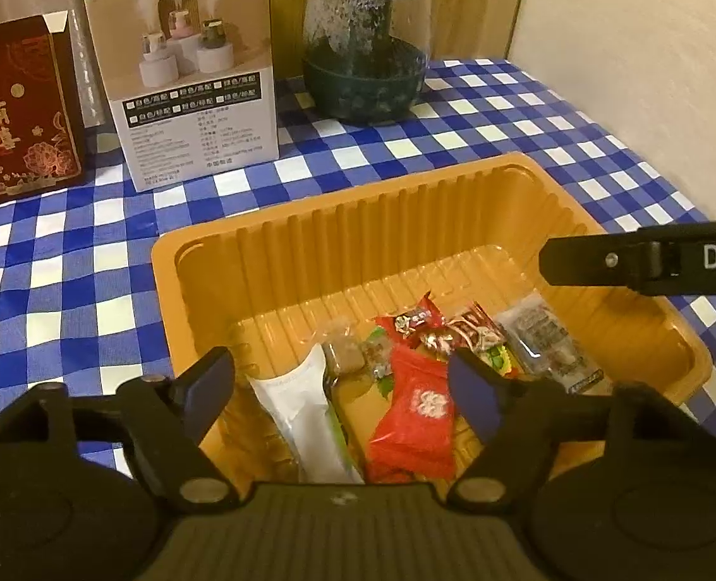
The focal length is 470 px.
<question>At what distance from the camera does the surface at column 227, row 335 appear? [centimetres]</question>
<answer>around 28.4 cm</answer>
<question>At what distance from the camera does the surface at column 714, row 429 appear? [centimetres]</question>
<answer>around 25.9 cm</answer>
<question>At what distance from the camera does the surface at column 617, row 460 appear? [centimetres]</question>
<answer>around 6.5 cm</answer>
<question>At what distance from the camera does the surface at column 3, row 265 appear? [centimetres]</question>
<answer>around 29.7 cm</answer>
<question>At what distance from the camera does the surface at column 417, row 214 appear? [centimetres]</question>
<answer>around 31.1 cm</answer>
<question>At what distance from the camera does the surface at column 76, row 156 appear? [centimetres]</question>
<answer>around 34.4 cm</answer>
